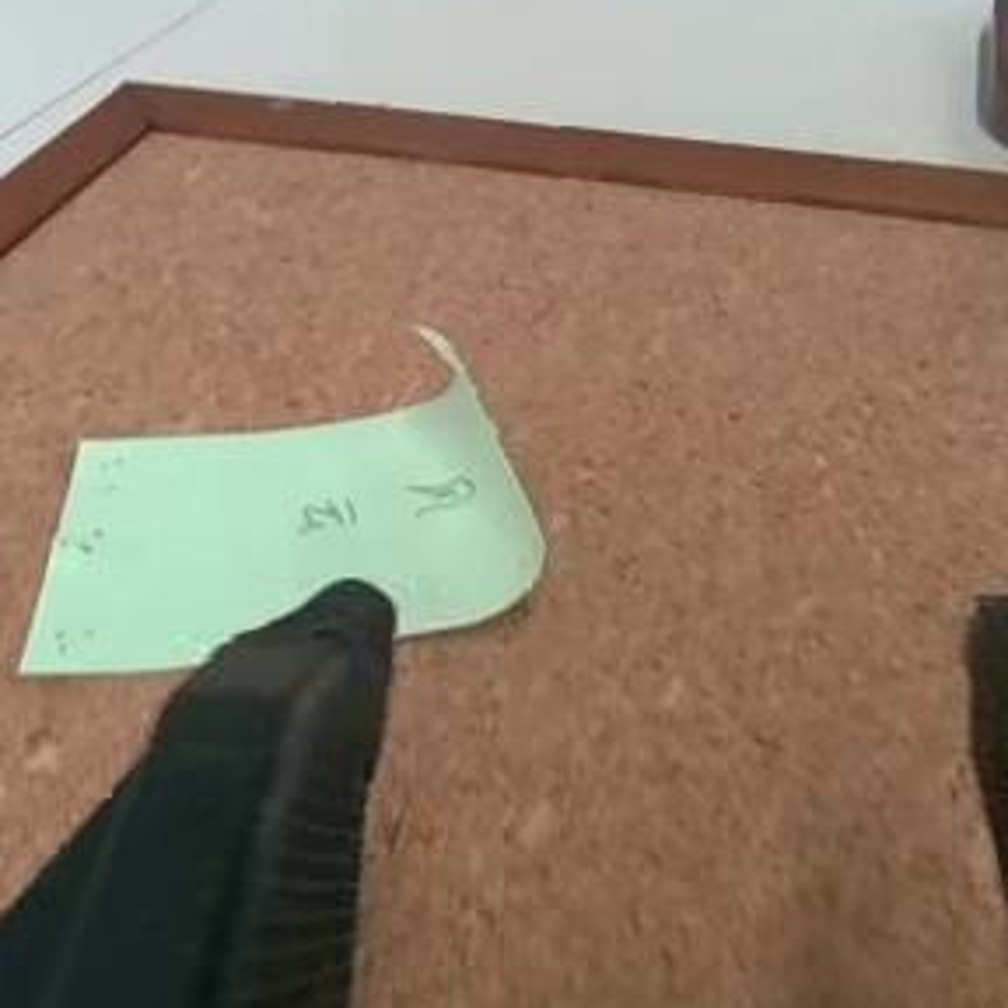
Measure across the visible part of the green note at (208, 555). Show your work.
Real size: about 6.8 cm
Endpoints: (36, 612), (502, 458)
Size in pixels = sqrt((502 - 36)^2 + (612 - 458)^2) = 491 px
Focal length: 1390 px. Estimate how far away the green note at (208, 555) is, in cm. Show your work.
Depth = focal length * real size / size in pixels = 1390 * 6.8 / 491 = 19.3 cm
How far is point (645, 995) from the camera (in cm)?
13.9
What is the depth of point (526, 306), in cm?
24.0
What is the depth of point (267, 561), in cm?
19.1
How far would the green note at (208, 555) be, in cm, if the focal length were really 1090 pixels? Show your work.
Depth = focal length * real size / size in pixels = 1090 * 6.8 / 491 = 15.1 cm
